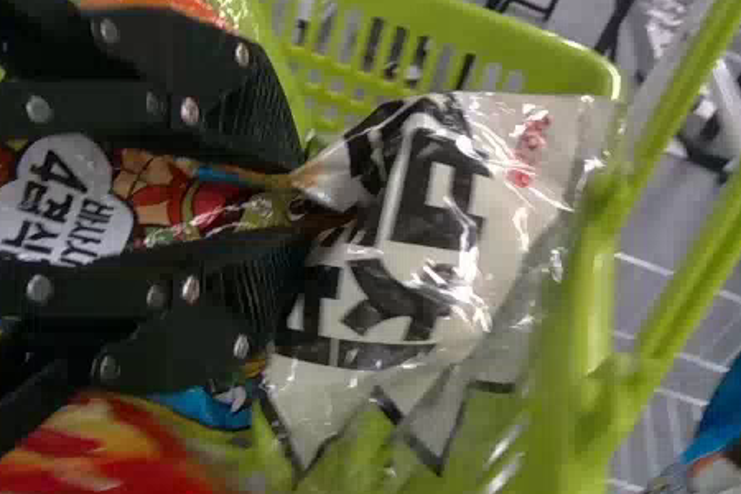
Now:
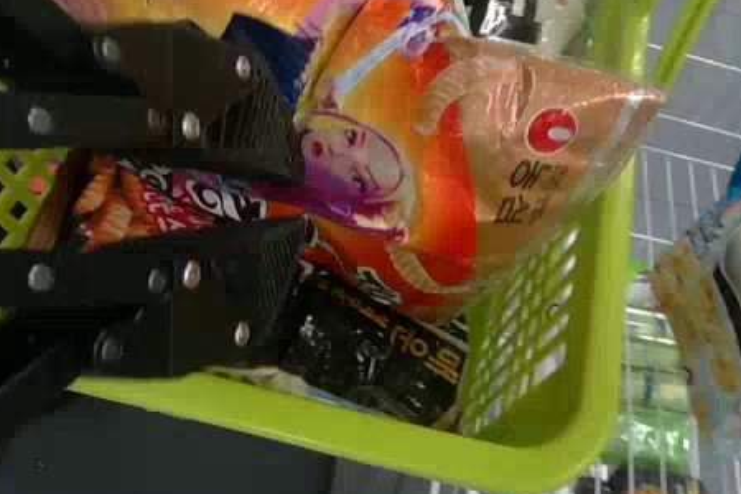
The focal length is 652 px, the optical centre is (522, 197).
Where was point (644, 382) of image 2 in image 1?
out of view
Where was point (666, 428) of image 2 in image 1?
out of view
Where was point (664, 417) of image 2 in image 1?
out of view
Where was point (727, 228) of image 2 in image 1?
out of view
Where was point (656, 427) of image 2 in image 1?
out of view
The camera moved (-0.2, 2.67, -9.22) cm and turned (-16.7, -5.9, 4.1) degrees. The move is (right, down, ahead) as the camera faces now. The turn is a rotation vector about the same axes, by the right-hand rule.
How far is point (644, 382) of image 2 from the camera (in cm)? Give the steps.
Match in image 1: out of view, so can't triangulate
Estimated depth ≈ 72.1 cm
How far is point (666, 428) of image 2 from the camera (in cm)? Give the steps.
Match in image 1: out of view, so can't triangulate
Estimated depth ≈ 70.2 cm
